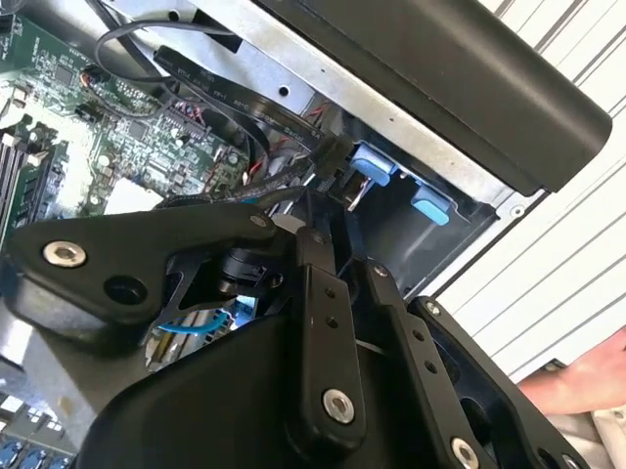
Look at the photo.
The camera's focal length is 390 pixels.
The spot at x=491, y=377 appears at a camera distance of 97mm.
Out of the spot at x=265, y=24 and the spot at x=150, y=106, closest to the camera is the spot at x=265, y=24.
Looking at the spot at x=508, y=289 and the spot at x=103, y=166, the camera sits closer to the spot at x=103, y=166.
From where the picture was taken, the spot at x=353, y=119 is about 153mm away.
